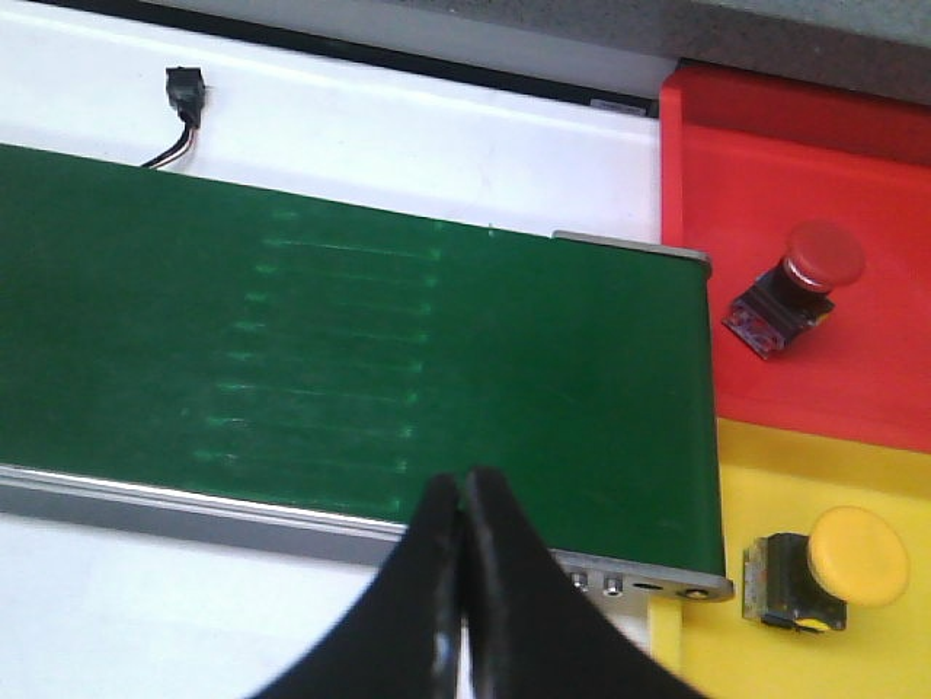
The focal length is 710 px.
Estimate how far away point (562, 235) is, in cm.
34.6
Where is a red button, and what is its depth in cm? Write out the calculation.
Pixel: (825, 258)
Edge pixels: (786, 257), (864, 257)
Size in the image = 864 - 786 = 78 px
True size ~ 3.7 cm
Distance = focal length * true size / size in the image = 710 * 3.7 / 78 = 33.7 cm
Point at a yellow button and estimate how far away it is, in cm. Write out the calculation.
Pixel: (858, 559)
Edge pixels: (809, 556), (906, 556)
Size in the image = 906 - 809 = 97 px
True size ~ 3.7 cm
Distance = focal length * true size / size in the image = 710 * 3.7 / 97 = 27.1 cm
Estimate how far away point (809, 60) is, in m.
0.431
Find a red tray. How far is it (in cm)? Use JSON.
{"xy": [764, 153], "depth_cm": 48.8}
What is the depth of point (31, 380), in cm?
28.2
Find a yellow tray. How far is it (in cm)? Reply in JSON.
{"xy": [783, 476], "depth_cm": 36.8}
